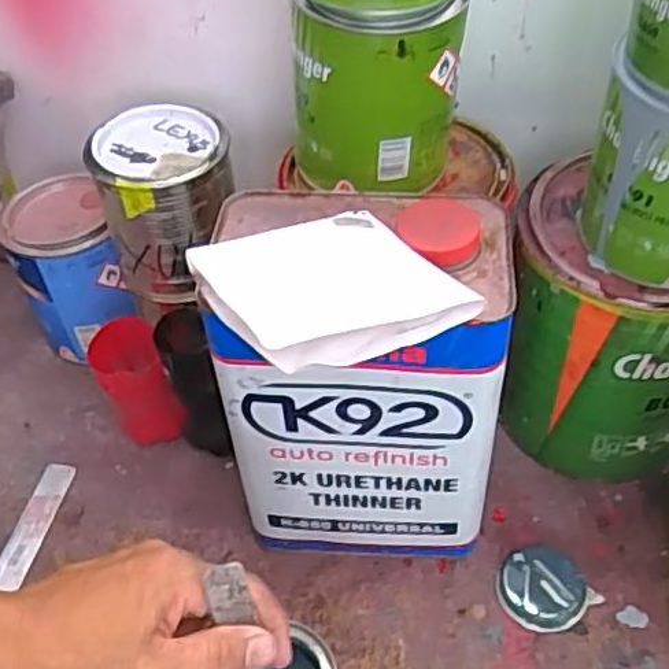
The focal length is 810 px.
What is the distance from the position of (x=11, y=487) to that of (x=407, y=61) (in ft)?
1.47

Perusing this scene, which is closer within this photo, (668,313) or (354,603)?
(668,313)

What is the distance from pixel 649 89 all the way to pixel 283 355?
24.2 cm

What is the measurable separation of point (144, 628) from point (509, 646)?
28.2cm

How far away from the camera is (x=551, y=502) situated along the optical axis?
0.62m

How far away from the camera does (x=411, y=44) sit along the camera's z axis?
456 millimetres

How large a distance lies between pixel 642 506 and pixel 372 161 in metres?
0.34

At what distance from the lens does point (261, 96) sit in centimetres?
69.4

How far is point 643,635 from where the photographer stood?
1.778ft

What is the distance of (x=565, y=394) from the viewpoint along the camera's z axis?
0.57 m

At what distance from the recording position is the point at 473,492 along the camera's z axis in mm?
526

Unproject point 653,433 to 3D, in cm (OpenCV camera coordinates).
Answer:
(23.4, 7.3, 58.6)

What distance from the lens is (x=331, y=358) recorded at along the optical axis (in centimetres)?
38.6

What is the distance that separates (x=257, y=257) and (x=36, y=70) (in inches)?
15.60

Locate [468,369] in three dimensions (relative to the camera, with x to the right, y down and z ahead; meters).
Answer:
(0.072, 0.019, 0.431)

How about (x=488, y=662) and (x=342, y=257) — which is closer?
(x=342, y=257)

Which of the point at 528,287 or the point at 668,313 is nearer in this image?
the point at 668,313

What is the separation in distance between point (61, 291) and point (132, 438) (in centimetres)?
13.4

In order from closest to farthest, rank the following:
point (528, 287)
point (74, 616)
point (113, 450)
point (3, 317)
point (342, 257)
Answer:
point (74, 616), point (342, 257), point (528, 287), point (113, 450), point (3, 317)

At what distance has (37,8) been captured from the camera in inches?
25.84

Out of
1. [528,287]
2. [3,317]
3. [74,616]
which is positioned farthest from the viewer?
[3,317]

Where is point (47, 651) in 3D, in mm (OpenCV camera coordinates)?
(-121, 134, 345)

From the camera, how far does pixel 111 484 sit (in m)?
0.65
